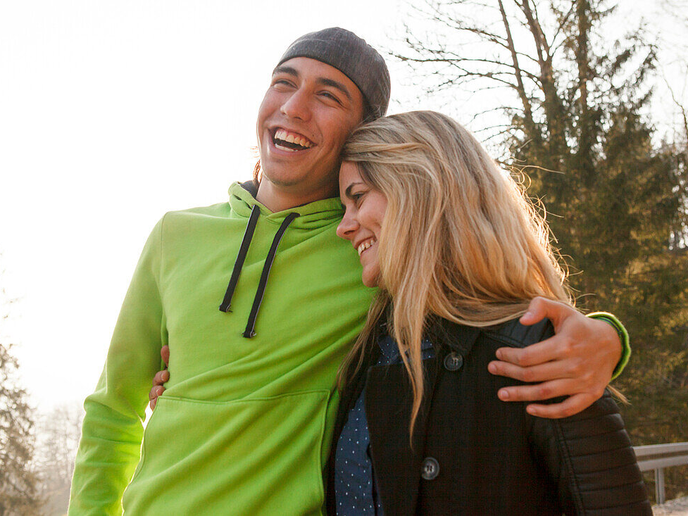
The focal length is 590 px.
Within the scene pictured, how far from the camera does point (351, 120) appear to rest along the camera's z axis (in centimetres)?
278

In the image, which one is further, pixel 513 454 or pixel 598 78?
pixel 598 78

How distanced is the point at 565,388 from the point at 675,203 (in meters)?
13.4

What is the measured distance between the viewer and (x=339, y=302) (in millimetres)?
2435

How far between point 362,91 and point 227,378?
1.48 metres

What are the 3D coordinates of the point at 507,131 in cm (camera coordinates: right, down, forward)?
(347, -268, 1251)

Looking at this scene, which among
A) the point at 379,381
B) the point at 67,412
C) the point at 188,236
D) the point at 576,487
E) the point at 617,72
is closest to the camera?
the point at 576,487

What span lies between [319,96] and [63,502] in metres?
4.39

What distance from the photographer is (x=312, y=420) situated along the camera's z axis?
2.27m

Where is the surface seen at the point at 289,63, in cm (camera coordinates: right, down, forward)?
(-26, -92, 281)

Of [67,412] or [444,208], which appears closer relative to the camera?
[444,208]

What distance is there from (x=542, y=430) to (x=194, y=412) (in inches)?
49.2

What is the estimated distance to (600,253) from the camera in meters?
12.2

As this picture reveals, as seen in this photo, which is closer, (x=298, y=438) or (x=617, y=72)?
(x=298, y=438)

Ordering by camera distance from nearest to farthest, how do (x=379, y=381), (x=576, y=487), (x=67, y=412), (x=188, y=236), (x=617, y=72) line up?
1. (x=576, y=487)
2. (x=379, y=381)
3. (x=188, y=236)
4. (x=67, y=412)
5. (x=617, y=72)

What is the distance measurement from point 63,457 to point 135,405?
9212 millimetres

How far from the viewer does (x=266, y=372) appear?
7.41ft

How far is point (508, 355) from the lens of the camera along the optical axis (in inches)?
70.5

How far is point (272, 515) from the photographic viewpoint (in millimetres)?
2055

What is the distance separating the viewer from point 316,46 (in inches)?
110

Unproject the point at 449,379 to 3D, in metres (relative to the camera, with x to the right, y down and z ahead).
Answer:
(0.34, 0.39, 1.92)

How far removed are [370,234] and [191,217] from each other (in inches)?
33.8

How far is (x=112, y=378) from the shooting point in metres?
2.61
